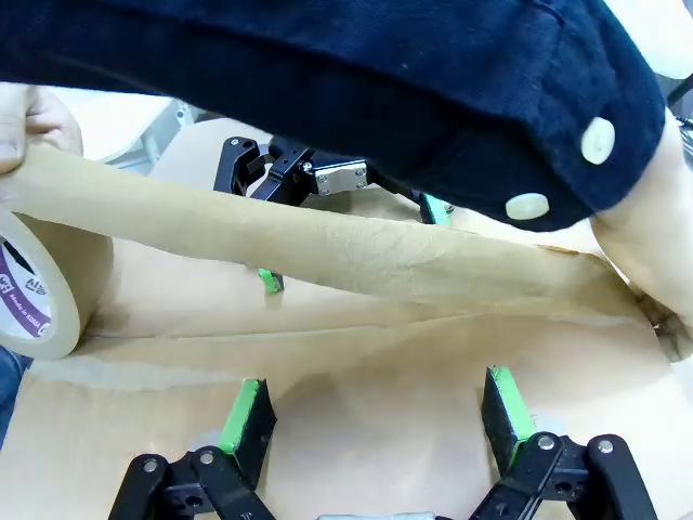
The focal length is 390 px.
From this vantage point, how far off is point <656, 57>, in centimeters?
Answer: 36.6 cm
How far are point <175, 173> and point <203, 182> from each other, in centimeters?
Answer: 6.8 cm
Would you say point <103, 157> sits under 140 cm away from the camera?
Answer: yes
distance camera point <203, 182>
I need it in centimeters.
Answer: 50.6 cm
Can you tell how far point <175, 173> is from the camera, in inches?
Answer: 21.1 in
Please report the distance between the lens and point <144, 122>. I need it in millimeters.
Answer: 759 mm
